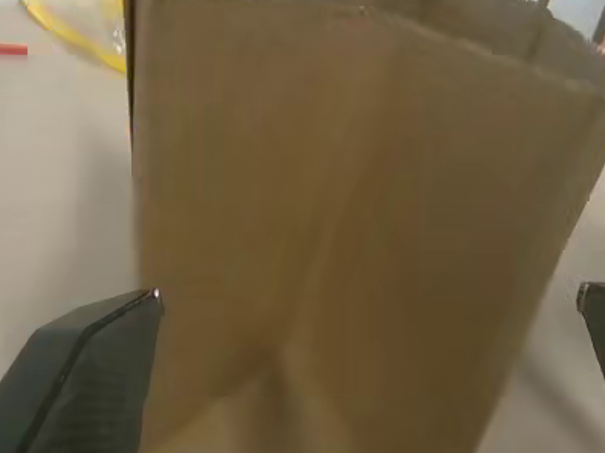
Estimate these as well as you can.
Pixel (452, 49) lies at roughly 11.1 centimetres from the camera.
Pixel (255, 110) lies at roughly 12.0 centimetres from the camera.
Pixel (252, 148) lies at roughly 12.4 centimetres from the camera.
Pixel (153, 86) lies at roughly 11.4 centimetres from the camera.
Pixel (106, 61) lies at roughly 47.9 centimetres from the camera.
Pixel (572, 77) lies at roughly 11.9 centimetres from the camera.
